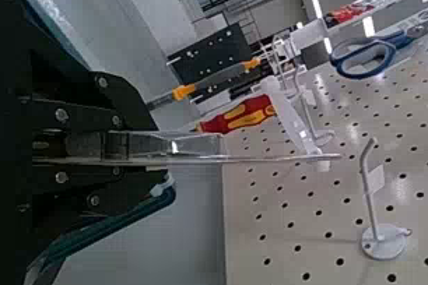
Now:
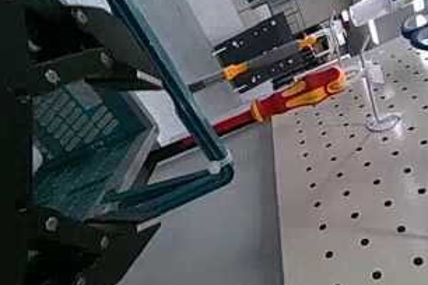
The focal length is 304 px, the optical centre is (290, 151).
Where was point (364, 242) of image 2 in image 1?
[297, 248]
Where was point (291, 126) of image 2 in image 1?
[238, 143]
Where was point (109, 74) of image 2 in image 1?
moved
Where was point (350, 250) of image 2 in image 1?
[285, 256]
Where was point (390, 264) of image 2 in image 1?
[317, 266]
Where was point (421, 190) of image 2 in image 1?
[346, 200]
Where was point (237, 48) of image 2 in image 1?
[191, 57]
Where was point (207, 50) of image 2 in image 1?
[161, 60]
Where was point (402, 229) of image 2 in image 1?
[329, 235]
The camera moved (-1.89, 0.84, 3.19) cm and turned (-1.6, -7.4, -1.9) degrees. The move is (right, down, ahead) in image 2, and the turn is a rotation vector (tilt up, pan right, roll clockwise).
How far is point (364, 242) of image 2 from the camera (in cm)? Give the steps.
In image 1: (297, 248)
Lens distortion: small
Corrected for the turn = (297, 248) rotated by (1.6, 7.4, 1.9) degrees = (333, 241)
Disparity in x = 333 - 364 = -31 px
Pixels from centre = 333 - 290 = 43 px
Depth = (focal length · move right - pixels from centre · move ahead) / disparity = (304 · (-1.89) - 43 · 3.19) / (-31) = (-574.56 - 137.17) / (-31) = -711.73 / (-31) = 23.0 cm
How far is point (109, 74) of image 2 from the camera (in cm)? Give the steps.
In image 1: it moved, so can't triangulate
Depth by eye ≈ 11.7 cm
